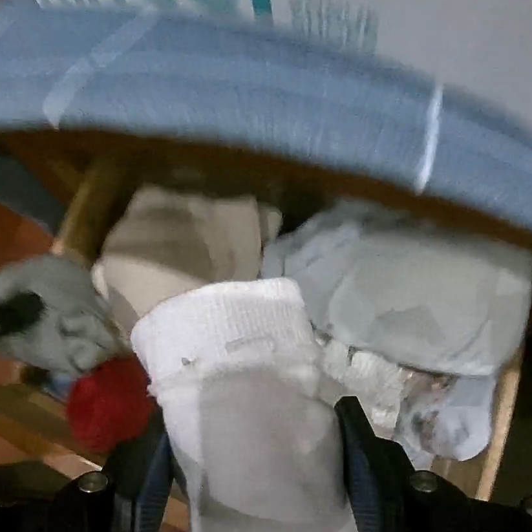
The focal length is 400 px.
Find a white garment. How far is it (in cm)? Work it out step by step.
Location: (229, 356)
Edge pixels: (177, 462), (335, 416)
Apparent size = √((335 − 177)² + (462 − 416)²) = 165 px
Actual size ≈ 4.6 cm
Depth = focal length × actual size / apparent size = 400 × 4.6 / 165 = 11.2 cm
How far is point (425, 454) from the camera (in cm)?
25.9
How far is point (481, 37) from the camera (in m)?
0.09
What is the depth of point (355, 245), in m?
0.25
